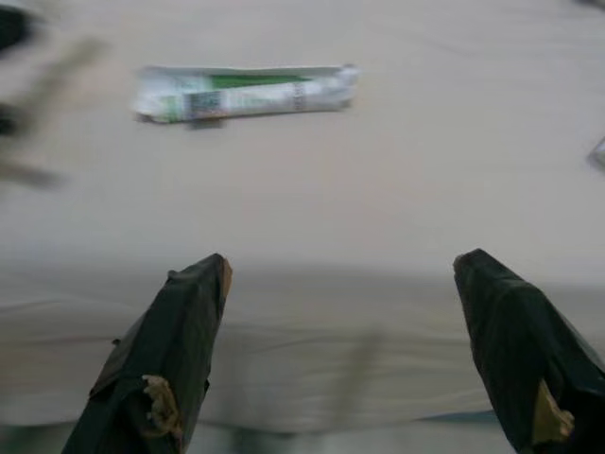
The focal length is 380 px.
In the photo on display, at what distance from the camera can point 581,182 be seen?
235 mm

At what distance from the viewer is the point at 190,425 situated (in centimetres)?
7.6

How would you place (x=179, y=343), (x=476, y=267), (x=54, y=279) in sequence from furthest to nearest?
(x=54, y=279) > (x=476, y=267) > (x=179, y=343)

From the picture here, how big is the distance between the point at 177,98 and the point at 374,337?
0.192 meters

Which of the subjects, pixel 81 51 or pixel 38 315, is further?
pixel 81 51

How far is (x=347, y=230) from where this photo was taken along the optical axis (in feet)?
0.682

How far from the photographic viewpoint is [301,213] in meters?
0.213

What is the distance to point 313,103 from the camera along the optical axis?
258 millimetres

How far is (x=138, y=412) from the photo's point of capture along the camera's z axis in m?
0.063

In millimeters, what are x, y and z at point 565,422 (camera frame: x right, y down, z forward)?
(44, 33, 63)

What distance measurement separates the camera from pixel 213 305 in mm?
96

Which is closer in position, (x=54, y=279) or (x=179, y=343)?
(x=179, y=343)

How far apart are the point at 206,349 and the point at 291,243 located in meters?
0.117

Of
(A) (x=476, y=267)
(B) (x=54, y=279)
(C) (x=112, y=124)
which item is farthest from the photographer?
(C) (x=112, y=124)

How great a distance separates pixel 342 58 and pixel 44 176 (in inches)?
8.64

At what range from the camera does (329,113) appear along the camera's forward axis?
260 mm

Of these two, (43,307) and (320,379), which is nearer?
(43,307)

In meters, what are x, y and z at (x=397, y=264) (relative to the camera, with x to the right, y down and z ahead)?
(0.049, 0.021, 0.198)

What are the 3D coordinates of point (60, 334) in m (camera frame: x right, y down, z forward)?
(-0.140, 0.065, 0.224)

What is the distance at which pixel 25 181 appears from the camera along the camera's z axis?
0.215 m

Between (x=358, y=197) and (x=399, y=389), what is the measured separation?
0.455 feet

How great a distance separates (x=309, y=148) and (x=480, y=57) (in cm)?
18.2

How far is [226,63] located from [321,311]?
0.646 ft
